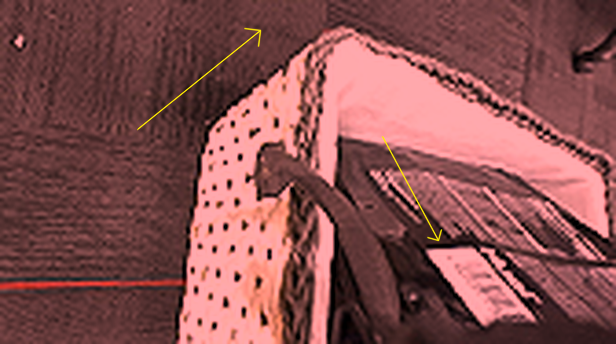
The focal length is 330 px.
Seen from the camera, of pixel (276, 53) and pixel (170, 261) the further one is pixel (276, 53).
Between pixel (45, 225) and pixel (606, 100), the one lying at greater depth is pixel (606, 100).
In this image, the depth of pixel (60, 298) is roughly 40 centimeters.
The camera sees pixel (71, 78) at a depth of 40 centimeters.
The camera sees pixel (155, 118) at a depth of 45 centimeters.
